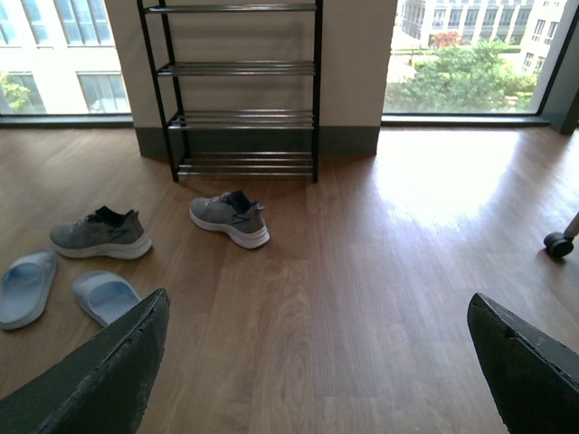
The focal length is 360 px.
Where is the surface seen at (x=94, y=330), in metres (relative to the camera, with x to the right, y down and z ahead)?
(-0.393, 0.220, 0.720)

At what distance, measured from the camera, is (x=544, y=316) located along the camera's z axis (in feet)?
2.441

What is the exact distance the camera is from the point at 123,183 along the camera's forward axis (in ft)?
4.117

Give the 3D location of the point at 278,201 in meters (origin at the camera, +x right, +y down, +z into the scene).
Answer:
(-0.036, -0.064, 1.147)

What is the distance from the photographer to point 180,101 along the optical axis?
1286 millimetres

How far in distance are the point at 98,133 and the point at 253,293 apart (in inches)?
52.98

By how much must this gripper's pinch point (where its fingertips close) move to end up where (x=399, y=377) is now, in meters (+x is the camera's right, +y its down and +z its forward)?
(0.186, 0.254, 0.534)

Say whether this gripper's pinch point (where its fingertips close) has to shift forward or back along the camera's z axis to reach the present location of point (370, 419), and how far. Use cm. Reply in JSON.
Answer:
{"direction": "forward", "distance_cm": 47.5}

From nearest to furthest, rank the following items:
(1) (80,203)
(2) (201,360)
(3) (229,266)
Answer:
(2) (201,360), (3) (229,266), (1) (80,203)

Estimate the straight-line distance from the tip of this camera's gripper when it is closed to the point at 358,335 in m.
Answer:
0.653

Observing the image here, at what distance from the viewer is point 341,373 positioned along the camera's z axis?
64.2 centimetres

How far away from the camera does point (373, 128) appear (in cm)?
135.6

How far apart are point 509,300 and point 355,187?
58.1 cm

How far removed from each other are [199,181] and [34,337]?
27.46 inches

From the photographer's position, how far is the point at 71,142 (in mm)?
1595

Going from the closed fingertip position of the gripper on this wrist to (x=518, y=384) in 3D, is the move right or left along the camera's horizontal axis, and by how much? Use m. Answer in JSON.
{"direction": "right", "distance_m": 0.043}

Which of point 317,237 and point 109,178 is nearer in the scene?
point 317,237

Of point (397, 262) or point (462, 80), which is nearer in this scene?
point (397, 262)

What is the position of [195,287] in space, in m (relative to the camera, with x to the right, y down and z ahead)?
(-0.214, 0.150, 0.823)

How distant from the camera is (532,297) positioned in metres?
0.784

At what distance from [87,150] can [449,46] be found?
163.5 cm

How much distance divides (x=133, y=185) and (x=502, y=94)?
5.487 ft

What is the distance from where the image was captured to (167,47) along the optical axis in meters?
1.141

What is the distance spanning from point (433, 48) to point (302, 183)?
0.946m

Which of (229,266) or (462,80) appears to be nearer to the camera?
(229,266)

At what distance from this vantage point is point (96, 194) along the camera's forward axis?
1188mm

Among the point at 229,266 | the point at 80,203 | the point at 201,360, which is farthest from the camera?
the point at 80,203
